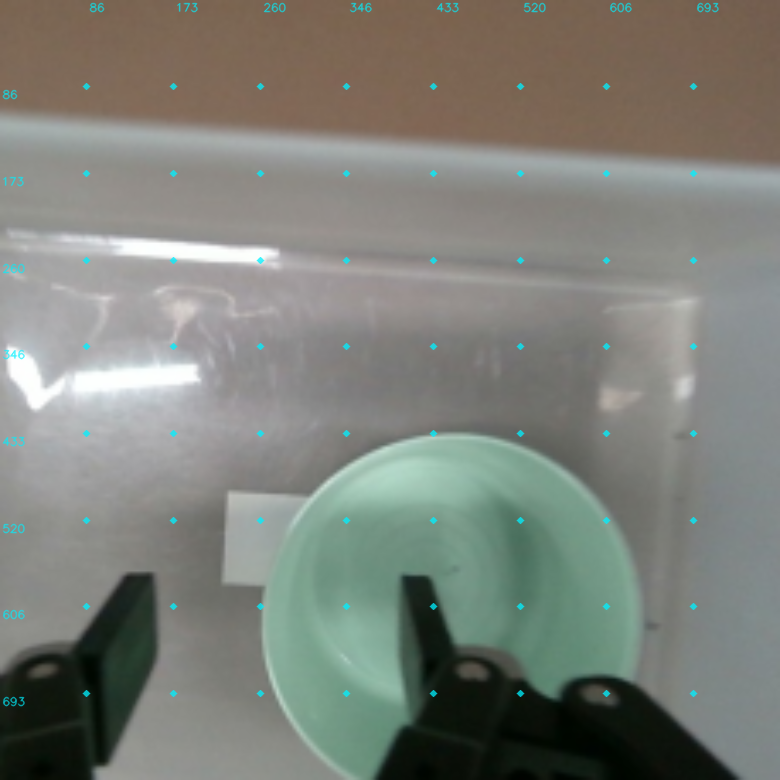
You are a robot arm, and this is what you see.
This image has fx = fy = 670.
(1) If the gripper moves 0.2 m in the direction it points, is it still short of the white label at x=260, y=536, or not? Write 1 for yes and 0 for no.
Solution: 0
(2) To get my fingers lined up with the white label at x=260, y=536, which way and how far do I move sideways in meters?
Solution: Left: 0.011 m
